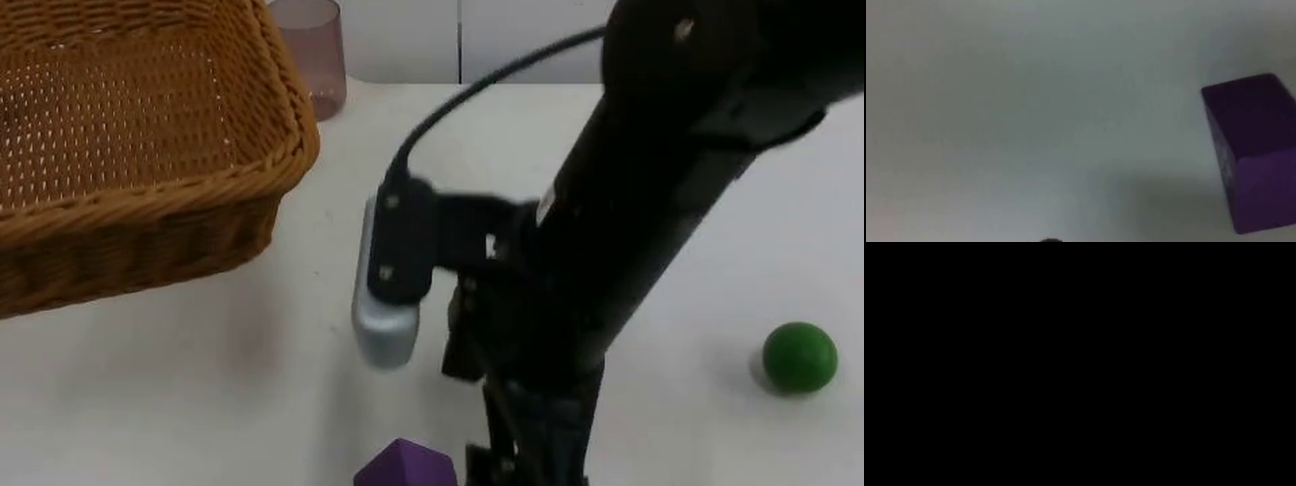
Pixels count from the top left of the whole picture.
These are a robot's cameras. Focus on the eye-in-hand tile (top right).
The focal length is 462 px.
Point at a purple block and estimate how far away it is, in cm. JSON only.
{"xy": [1264, 151], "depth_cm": 15.0}
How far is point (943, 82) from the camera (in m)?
0.186
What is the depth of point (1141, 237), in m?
0.184
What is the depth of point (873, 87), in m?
0.187
